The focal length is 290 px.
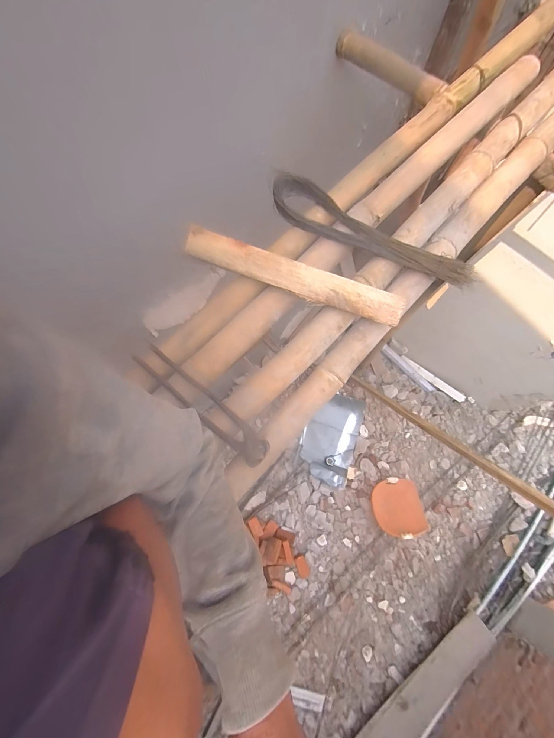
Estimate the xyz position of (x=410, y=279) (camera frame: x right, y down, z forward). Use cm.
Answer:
(25.6, -17.1, 56.9)

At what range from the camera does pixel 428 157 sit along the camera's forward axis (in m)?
0.61

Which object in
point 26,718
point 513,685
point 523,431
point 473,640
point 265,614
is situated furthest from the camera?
point 523,431

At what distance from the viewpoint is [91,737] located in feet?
0.34

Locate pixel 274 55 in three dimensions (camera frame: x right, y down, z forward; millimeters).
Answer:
(-7, -867, 821)

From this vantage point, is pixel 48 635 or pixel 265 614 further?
pixel 265 614

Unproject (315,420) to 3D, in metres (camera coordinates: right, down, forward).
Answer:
(0.297, 0.401, 2.277)

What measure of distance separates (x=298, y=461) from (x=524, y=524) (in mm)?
1482

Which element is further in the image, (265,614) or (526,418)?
(526,418)

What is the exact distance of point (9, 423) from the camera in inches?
5.42

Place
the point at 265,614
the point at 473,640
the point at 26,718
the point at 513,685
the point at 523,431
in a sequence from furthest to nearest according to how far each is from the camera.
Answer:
the point at 523,431 > the point at 473,640 > the point at 513,685 > the point at 265,614 > the point at 26,718

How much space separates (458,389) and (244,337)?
2.16 meters

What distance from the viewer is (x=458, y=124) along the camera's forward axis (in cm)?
61.6

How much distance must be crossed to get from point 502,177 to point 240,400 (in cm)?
68.1

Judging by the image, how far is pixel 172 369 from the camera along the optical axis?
1.831 ft

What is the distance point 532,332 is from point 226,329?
1.72m

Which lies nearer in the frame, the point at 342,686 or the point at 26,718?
the point at 26,718

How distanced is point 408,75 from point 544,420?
2.30m

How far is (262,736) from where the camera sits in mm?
214

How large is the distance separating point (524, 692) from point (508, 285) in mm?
2061

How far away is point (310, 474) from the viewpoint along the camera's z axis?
2.21 metres

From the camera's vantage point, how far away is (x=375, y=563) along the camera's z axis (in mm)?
2058

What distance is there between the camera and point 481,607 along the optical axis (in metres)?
1.82
